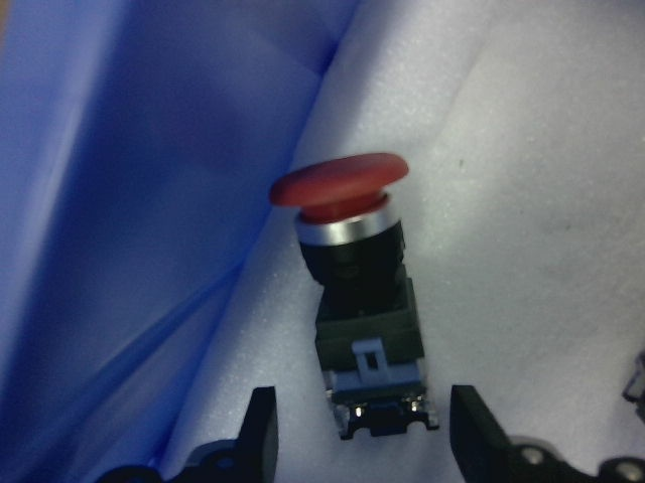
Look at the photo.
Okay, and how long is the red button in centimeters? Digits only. 3.6
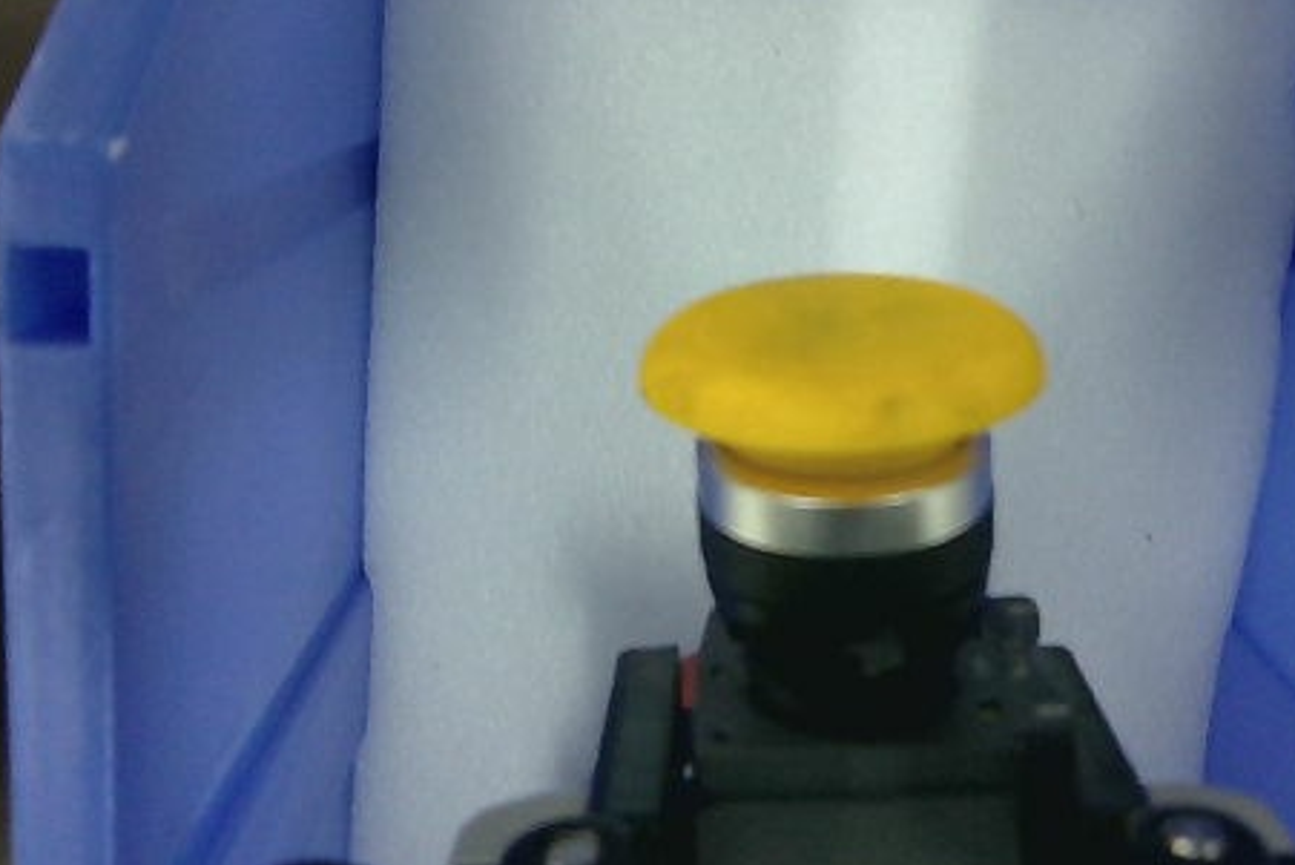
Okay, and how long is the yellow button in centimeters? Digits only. 4.3
